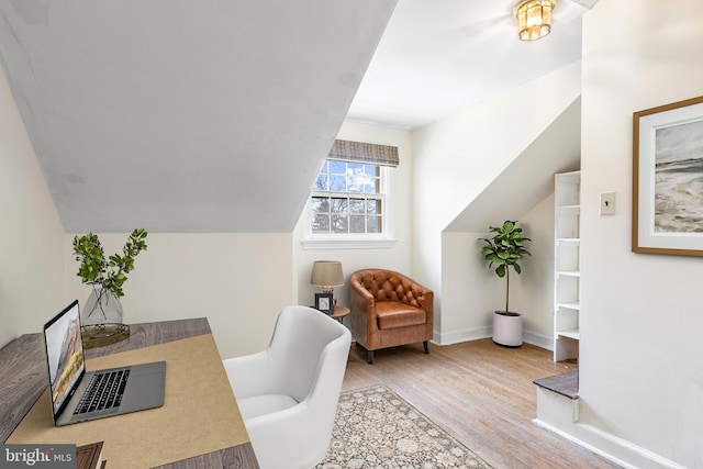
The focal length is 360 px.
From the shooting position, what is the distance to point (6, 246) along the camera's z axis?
4.24 feet

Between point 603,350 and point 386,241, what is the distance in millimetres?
2469

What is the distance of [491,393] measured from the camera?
8.77 ft

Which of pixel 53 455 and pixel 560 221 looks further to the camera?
pixel 560 221

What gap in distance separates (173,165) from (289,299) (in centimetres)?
110

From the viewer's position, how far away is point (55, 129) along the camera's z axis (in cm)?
146

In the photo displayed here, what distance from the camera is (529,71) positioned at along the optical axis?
108 inches

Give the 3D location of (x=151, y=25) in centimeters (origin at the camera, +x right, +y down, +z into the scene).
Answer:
(-68, -70, 121)

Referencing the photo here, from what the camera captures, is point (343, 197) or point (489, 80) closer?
point (489, 80)

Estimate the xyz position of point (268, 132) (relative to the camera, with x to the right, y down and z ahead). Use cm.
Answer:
(-39, -49, 171)

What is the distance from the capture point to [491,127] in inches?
129

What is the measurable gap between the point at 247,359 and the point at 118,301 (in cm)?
60

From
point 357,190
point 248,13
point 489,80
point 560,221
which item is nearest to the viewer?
point 248,13

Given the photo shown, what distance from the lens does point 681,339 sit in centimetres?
159

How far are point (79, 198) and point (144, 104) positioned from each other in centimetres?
68

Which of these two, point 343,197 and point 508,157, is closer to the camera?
point 508,157

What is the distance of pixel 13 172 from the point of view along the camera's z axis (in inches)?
53.2

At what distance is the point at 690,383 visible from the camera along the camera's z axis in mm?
1564

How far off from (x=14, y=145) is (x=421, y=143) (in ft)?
11.6

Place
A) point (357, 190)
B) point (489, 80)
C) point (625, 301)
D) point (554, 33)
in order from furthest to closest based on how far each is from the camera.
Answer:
point (357, 190) > point (489, 80) > point (554, 33) > point (625, 301)

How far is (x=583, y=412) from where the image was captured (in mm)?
1994

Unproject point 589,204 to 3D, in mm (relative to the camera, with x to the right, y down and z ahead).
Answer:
(1287, -161, 1945)

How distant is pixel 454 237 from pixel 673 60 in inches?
95.9
